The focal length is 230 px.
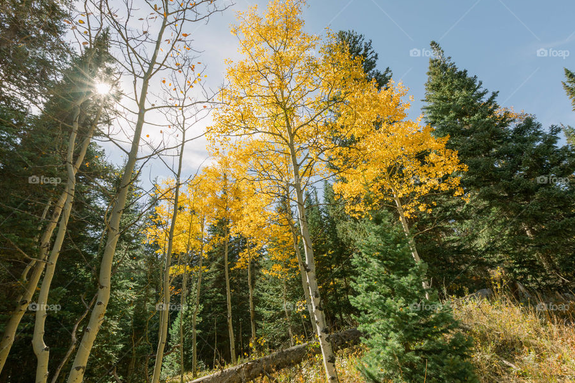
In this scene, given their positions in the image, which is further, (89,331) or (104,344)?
(104,344)

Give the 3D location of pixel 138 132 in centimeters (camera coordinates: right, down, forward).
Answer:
(-188, -75, 297)

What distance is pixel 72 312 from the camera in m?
7.95

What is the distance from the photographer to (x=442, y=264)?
10.9m

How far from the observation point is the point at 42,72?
5.35m

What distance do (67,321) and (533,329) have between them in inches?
539

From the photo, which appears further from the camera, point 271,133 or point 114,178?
point 271,133

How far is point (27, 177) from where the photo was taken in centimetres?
621

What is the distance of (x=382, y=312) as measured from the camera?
14.6ft

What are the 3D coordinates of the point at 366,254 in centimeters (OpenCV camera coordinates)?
(173, 137, 510)

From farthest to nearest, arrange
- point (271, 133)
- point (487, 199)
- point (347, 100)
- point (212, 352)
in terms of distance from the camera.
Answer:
point (212, 352)
point (487, 199)
point (347, 100)
point (271, 133)

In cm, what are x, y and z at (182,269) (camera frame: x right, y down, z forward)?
(-428, 318, 950)

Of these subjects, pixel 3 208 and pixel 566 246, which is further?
pixel 566 246

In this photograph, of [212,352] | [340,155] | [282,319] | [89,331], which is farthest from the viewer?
[212,352]

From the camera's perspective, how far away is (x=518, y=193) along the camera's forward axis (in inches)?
375

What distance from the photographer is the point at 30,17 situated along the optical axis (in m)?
4.69

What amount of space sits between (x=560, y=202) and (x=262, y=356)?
39.4ft

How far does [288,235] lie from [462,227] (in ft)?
29.1

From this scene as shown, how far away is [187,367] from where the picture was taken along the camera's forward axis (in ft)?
55.6

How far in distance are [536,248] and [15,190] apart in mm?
16720

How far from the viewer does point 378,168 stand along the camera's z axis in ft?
28.4

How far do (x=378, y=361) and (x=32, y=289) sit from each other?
6944mm

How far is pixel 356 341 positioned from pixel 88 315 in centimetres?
968
